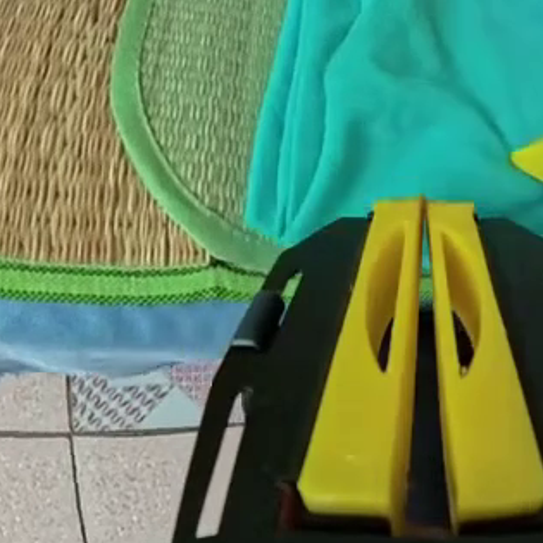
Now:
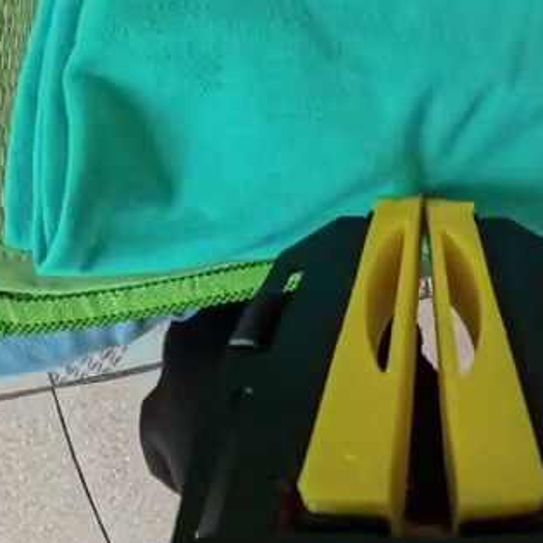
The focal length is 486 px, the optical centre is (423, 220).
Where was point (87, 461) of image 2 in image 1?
[92, 514]
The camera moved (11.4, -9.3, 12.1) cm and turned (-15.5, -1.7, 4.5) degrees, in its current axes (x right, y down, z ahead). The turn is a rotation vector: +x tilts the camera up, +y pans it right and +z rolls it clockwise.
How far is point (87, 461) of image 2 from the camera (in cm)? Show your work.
In image 1: (92, 514)
Lens distortion: too large to triangulate
Depth by eye ≈ 96.0 cm
